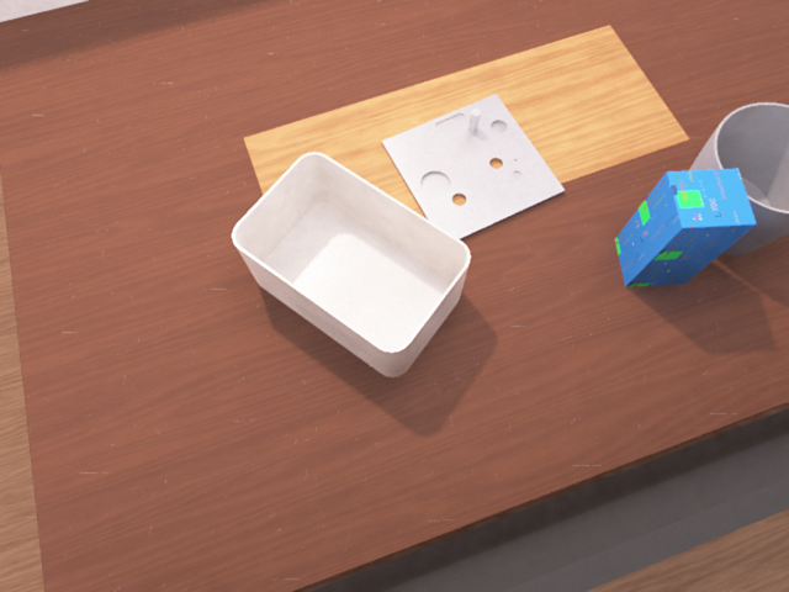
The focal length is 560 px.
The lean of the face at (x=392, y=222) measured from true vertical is 0 degrees.
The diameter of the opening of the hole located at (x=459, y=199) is 22 millimetres.
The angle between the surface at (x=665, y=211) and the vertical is 0 degrees.
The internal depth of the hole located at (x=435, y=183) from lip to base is 7 millimetres.
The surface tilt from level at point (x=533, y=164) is 0 degrees.
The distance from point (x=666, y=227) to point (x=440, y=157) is 346 millimetres.
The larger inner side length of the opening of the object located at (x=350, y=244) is 258 millimetres.
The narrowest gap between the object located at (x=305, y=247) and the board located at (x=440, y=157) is 34 millimetres.
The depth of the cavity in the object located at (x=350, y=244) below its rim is 118 millimetres.
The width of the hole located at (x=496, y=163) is 21 millimetres.
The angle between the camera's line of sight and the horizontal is 68 degrees.
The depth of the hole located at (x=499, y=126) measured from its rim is 7 millimetres.
